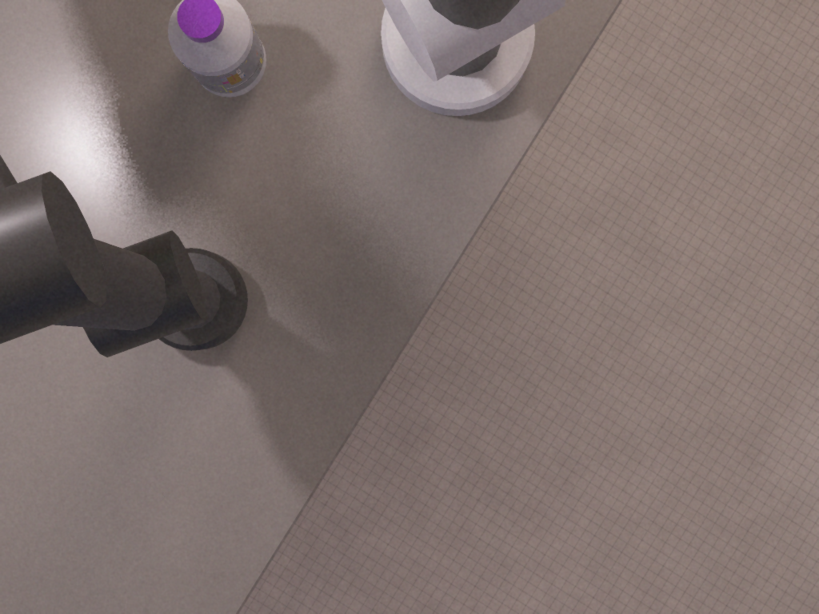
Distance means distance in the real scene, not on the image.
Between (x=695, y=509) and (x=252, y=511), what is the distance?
885mm

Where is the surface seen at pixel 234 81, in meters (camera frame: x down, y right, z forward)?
(-0.170, -0.132, 0.842)

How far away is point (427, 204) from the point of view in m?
0.886

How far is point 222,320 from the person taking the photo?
850 mm

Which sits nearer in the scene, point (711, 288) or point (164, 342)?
point (164, 342)

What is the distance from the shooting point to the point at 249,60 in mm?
825

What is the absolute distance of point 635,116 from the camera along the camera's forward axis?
5.210ft

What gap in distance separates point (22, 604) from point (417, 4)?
55.9 cm

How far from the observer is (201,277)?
80.7 centimetres

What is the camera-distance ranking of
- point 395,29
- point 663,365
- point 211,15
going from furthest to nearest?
point 663,365 > point 395,29 > point 211,15

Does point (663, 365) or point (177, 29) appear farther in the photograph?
point (663, 365)

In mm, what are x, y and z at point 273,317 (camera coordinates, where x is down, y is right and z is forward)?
(9, -108, 885)

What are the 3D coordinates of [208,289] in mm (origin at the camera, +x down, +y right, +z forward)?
(-12, -145, 805)

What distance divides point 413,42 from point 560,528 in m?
0.997

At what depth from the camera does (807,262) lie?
1585 millimetres

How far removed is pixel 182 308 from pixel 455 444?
0.955 m

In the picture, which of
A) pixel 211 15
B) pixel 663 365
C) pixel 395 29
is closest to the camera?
pixel 211 15

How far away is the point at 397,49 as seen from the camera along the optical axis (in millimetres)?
853

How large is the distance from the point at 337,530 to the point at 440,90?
2.894 feet

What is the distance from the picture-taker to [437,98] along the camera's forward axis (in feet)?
2.796

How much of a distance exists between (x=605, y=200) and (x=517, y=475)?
410 mm

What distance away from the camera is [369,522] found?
158.0 centimetres
